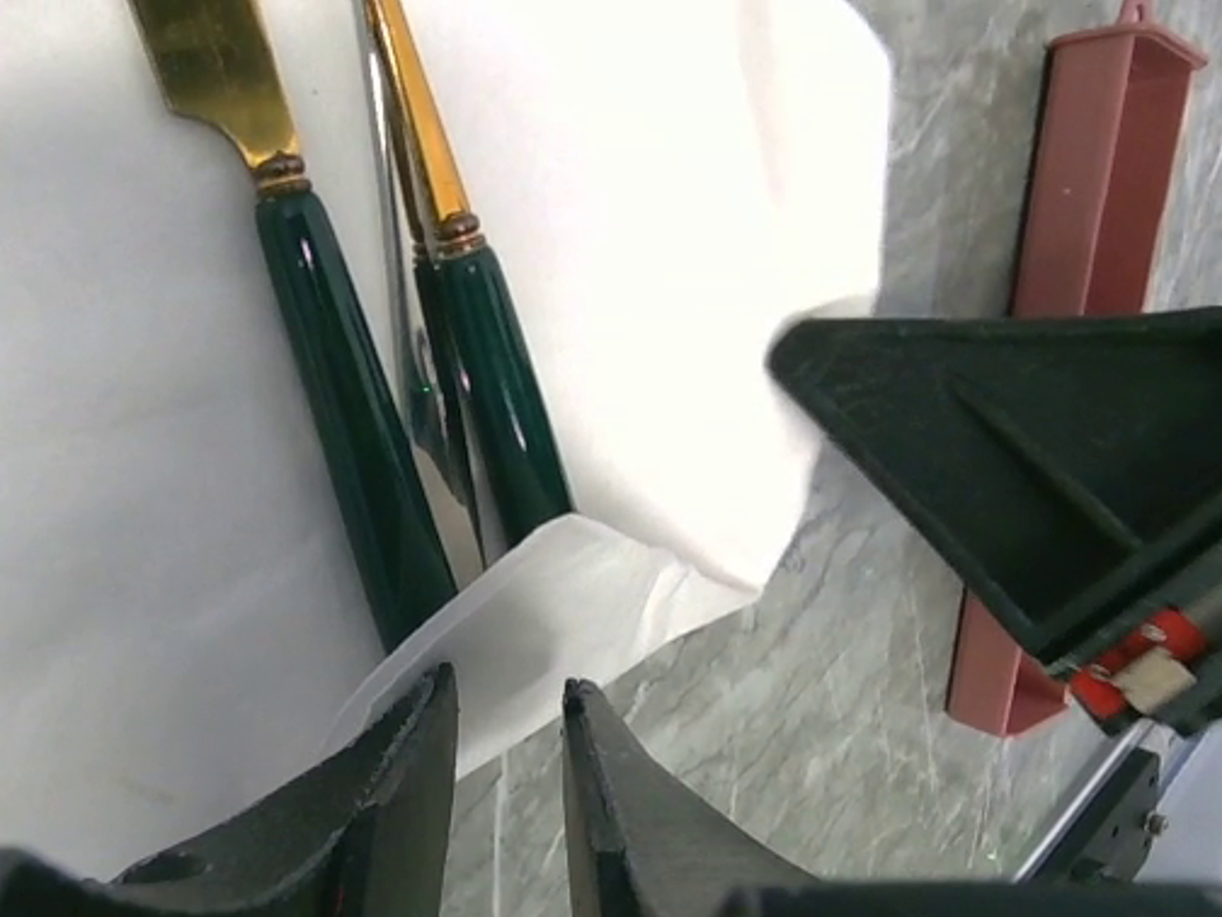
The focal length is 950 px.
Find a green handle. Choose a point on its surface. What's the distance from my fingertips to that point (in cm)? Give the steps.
Where the fingertips would meet: pixel (506, 696), depth ≈ 14.9 cm
Green handle: pixel (384, 505), depth ≈ 14.5 cm
Ahead = object depth - fingertip depth = 14.5 - 14.9 = -0.4 cm
Right of the fingertips ≈ -1.9 cm
Down from the fingertips ≈ -2.9 cm
Distance = √(ahead² + right² + down²) = √((-0.4)² + (-1.9)² + (-2.9)²) = 3.5 cm
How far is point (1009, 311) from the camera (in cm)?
28.0
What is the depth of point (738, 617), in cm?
22.8
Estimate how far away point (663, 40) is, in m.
0.174
